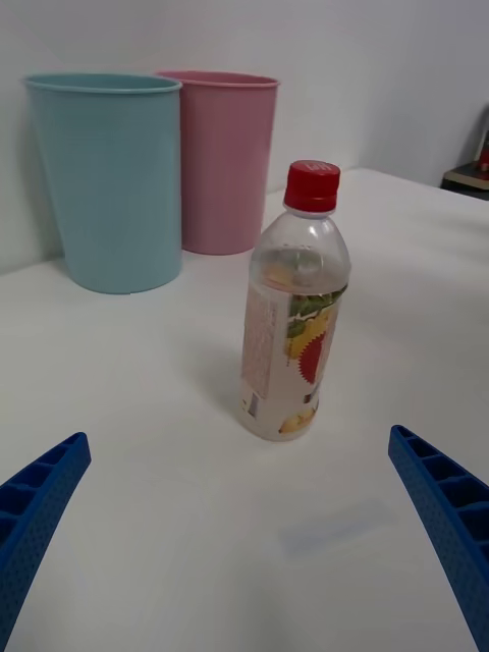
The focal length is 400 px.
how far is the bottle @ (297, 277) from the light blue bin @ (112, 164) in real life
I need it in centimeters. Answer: 26.9 cm
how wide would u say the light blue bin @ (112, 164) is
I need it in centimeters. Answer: 14.3 cm
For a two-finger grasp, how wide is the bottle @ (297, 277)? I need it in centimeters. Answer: Just about 6.1 cm.
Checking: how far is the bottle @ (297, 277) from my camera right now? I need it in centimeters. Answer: About 24.3 cm from the camera.
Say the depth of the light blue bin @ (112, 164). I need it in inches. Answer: Roughly 16.0 in.
